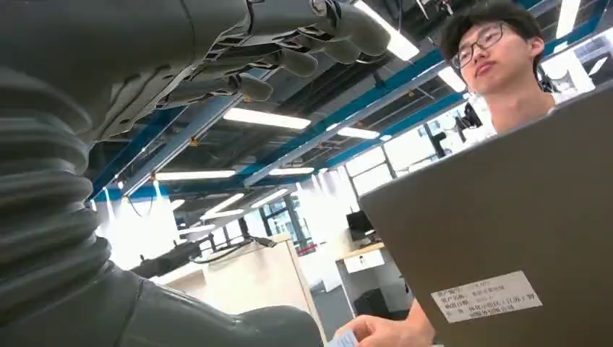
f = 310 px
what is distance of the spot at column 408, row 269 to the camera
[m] 0.242 metres
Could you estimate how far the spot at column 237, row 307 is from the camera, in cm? 49.7 centimetres
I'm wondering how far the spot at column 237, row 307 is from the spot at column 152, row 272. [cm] 26.5 centimetres
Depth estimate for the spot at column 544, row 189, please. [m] 0.190 metres
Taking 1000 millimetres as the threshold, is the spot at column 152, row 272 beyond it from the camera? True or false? false
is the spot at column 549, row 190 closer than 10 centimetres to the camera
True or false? false
